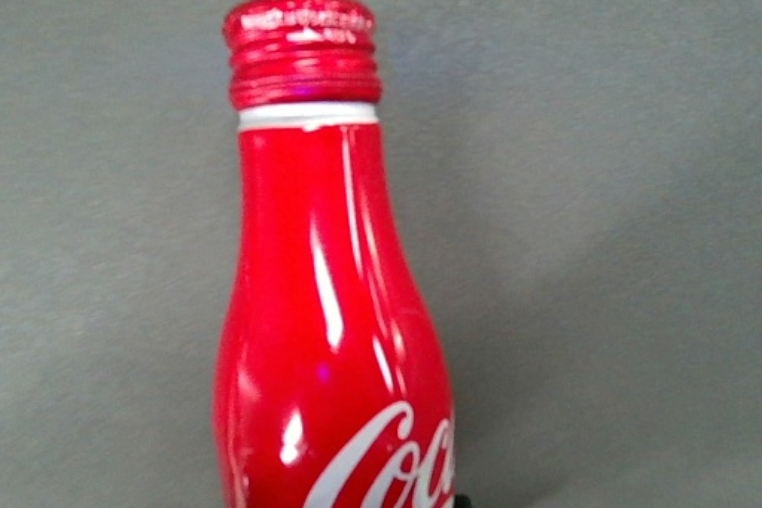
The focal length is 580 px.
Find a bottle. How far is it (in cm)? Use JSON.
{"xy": [335, 399], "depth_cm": 10.7}
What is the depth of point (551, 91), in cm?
14.1
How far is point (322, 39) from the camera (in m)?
0.104
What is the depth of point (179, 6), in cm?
13.4
